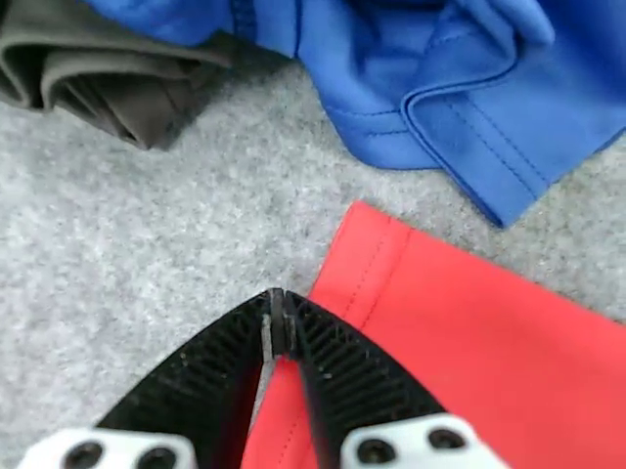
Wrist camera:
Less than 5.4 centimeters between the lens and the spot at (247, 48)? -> No.
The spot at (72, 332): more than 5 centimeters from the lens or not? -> Yes.
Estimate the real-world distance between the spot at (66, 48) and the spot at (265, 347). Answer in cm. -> Just about 8.0 centimeters.
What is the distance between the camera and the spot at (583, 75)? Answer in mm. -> 126 millimeters, roughly.
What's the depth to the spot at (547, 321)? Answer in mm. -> I'd say 128 millimeters.
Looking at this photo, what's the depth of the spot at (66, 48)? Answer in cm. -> 8.7 centimeters.
